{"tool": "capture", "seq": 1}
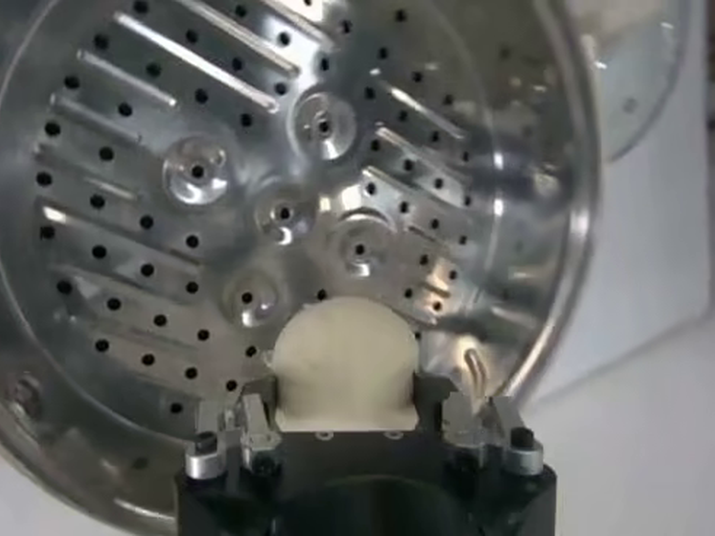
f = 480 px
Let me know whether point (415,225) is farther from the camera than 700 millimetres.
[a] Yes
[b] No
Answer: [b]
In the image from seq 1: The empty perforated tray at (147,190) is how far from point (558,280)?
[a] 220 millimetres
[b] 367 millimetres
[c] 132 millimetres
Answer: [a]
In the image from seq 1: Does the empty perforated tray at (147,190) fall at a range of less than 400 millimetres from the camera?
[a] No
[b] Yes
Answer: [b]
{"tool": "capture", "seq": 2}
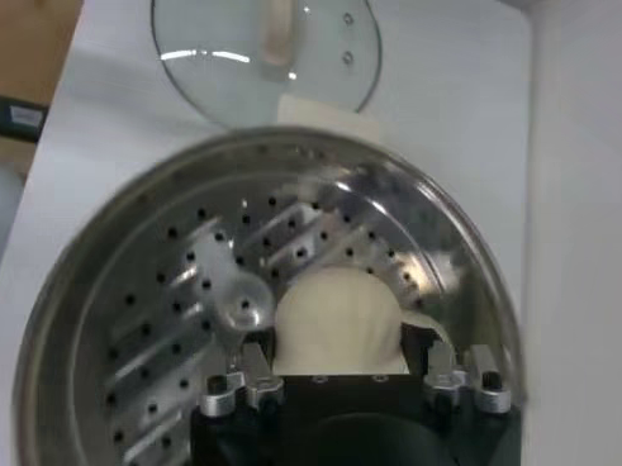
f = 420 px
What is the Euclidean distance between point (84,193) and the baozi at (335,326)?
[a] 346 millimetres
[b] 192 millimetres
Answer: [a]
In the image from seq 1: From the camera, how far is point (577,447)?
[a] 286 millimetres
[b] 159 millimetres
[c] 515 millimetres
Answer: [c]
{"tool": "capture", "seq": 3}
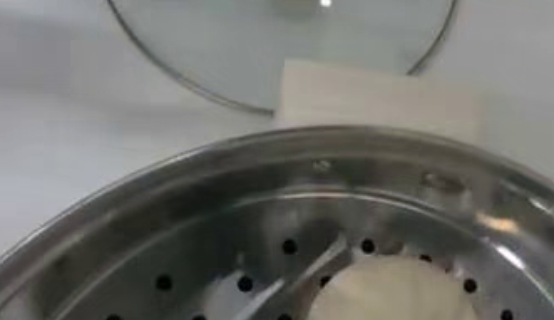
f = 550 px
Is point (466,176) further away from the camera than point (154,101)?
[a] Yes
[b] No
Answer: [b]
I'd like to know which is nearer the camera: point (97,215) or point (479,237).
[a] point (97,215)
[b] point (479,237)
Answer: [a]
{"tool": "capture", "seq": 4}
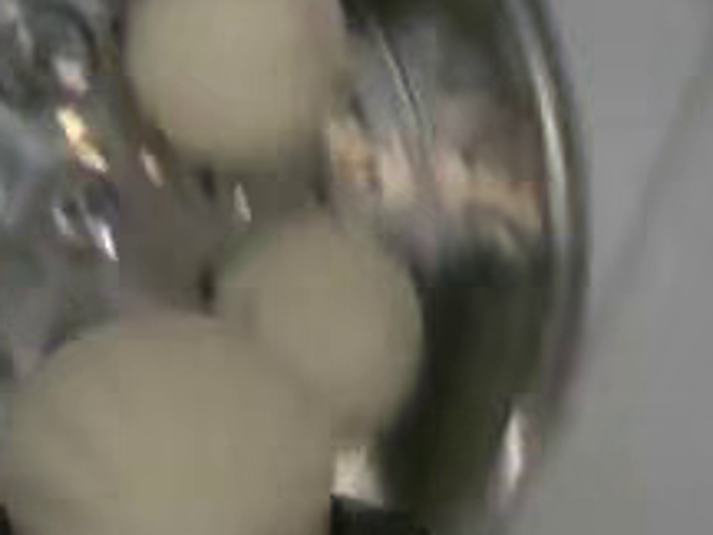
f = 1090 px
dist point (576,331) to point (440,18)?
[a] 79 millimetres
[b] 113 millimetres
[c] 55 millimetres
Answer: [b]
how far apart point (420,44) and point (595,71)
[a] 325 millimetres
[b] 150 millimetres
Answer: [a]
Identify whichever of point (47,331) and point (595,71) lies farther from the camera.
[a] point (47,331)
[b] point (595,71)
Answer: [b]
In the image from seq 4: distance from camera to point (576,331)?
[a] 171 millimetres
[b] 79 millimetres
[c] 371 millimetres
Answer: [c]
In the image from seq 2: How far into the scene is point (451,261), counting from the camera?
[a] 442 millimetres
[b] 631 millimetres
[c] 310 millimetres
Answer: [c]
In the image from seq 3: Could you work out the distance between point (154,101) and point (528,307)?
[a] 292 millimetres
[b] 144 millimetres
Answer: [a]
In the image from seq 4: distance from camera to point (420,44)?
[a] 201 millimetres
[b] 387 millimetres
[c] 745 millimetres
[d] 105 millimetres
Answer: [b]
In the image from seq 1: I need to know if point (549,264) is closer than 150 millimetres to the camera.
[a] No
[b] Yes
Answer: [a]
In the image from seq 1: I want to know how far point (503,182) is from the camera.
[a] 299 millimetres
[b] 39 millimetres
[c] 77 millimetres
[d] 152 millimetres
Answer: [a]
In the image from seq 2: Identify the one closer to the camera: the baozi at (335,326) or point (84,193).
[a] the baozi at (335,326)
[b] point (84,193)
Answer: [a]
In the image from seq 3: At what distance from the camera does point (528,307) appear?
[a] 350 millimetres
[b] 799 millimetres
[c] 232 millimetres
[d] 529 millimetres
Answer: [c]
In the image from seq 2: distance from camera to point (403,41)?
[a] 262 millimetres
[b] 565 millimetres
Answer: [b]
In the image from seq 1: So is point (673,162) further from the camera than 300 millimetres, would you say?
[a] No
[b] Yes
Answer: [b]
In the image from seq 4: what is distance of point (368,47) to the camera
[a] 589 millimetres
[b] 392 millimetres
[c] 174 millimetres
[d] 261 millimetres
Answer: [b]
